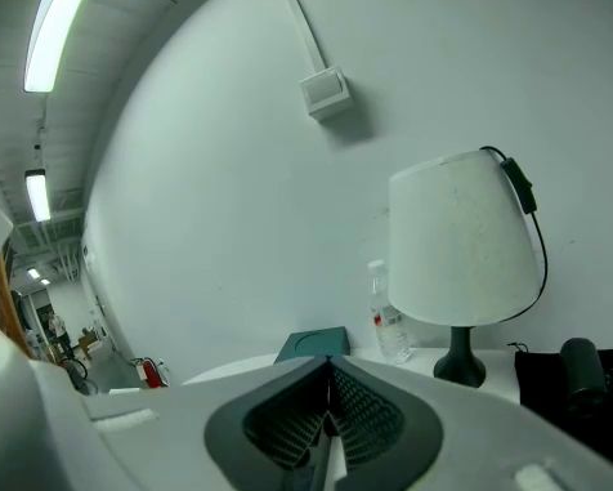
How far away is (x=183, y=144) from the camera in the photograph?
595 millimetres

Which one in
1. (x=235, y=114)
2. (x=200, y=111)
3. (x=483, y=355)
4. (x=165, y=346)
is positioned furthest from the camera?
(x=165, y=346)

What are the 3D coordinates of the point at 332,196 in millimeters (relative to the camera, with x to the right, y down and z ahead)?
(54, -103, 402)

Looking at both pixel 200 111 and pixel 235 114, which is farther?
pixel 200 111

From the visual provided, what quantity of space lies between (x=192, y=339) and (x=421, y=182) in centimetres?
108.5

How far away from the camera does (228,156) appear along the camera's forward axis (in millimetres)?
509

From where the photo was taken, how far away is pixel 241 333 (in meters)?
0.634

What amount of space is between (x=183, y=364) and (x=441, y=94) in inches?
63.94

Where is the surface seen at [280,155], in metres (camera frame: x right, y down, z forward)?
(-0.064, -0.210, 0.439)

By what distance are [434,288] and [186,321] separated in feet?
3.301

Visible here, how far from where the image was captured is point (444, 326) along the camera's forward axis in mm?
334

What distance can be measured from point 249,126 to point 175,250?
0.556 metres

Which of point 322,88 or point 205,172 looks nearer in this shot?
point 322,88

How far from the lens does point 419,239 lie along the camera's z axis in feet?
0.608

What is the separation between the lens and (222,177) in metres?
0.532

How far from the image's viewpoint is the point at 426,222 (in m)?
0.176

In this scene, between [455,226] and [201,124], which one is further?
[201,124]

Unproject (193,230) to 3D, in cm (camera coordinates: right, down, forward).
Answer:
(-38.8, -5.6, 63.7)

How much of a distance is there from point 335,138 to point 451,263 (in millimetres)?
334

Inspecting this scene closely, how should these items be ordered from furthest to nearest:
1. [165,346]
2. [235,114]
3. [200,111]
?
[165,346]
[200,111]
[235,114]

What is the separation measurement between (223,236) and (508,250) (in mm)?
625

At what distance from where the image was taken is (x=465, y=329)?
230 millimetres

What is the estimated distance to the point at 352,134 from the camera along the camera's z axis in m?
0.359
